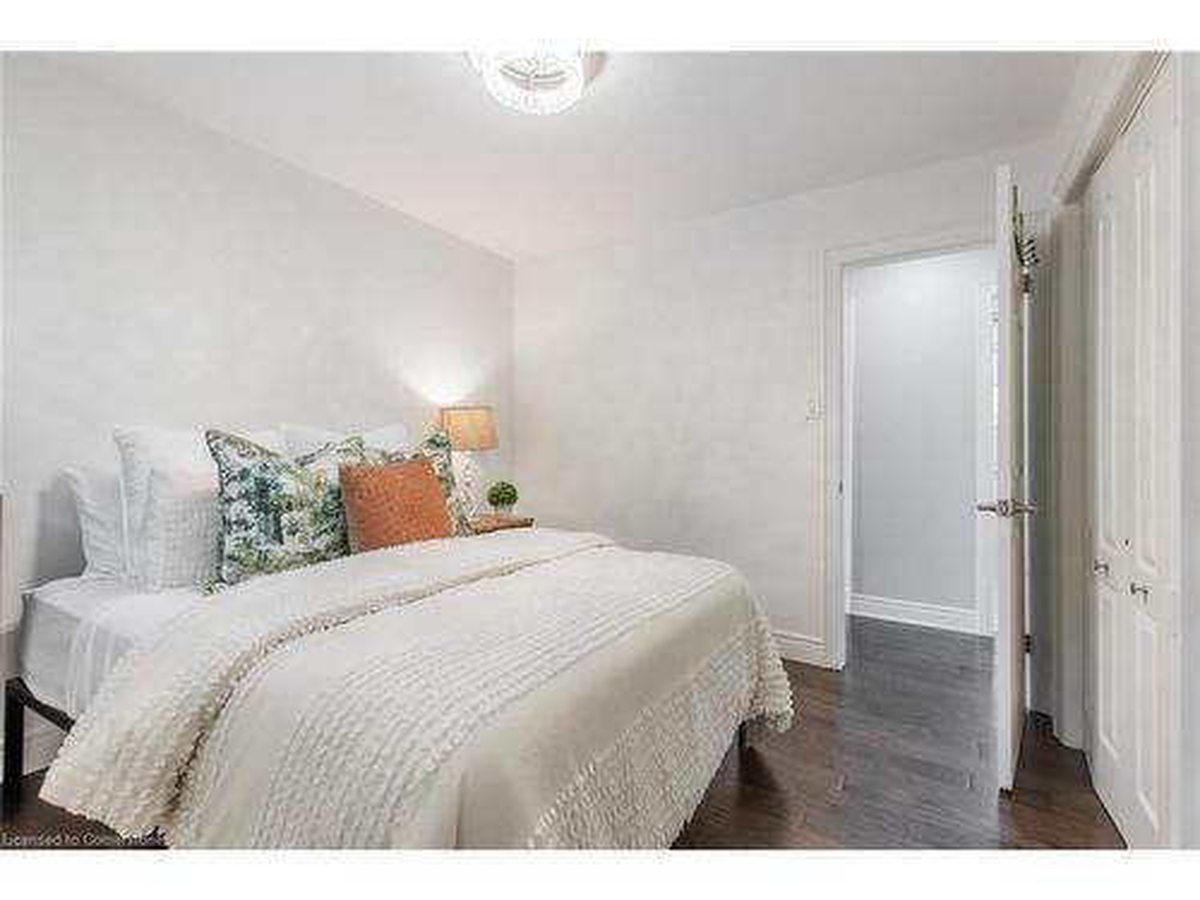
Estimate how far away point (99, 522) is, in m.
1.944
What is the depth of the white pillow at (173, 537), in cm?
177.6
